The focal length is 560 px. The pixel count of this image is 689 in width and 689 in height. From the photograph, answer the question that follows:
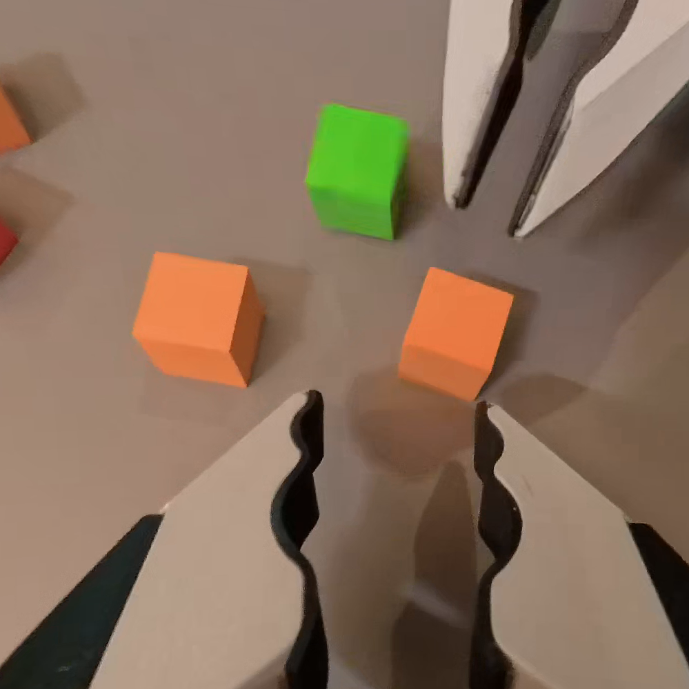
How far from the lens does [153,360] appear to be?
0.552ft

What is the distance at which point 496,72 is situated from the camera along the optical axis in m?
0.116

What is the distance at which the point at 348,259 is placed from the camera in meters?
0.195

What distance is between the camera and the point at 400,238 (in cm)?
19.9

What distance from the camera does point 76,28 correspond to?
23.4 cm

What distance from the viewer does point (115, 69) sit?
8.95 inches

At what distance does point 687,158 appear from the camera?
0.214 metres

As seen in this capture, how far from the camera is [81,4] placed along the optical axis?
239 mm

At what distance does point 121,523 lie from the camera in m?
0.158
